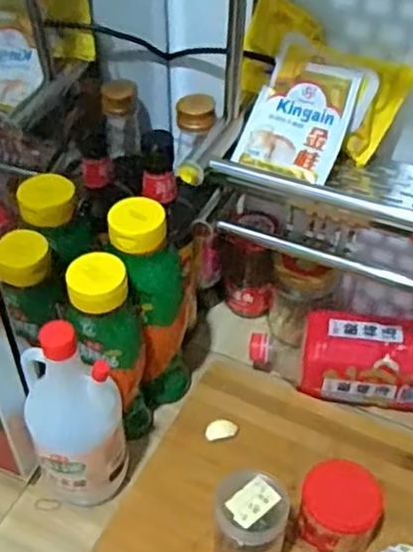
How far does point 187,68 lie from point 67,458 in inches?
16.50

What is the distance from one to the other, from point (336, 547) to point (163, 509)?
170 mm

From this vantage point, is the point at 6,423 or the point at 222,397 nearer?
the point at 6,423

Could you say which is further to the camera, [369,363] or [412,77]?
[369,363]

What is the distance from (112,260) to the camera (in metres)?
0.598

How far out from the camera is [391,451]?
70.1cm

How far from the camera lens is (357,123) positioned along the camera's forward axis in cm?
62.6

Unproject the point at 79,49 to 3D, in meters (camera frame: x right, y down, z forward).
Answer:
(-0.139, -0.245, 0.737)

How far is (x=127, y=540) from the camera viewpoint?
63.6cm

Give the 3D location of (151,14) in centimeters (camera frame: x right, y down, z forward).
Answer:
(-5.7, -26.1, 68.8)

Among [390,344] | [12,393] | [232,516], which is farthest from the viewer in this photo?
[390,344]

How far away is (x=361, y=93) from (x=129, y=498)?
433 mm

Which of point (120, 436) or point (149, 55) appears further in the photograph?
point (149, 55)

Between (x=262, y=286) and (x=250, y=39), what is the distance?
0.290 meters

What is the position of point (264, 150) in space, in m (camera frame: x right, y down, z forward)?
(0.052, -0.115, 0.635)

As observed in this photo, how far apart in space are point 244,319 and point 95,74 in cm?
34.0

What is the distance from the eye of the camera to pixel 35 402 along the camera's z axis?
23.80 inches

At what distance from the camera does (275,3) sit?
0.623 m

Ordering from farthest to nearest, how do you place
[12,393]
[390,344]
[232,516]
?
1. [390,344]
2. [12,393]
3. [232,516]

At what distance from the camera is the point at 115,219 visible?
24.04 inches

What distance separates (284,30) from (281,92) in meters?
0.053

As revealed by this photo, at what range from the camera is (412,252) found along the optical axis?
755 millimetres

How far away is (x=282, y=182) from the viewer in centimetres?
61.4
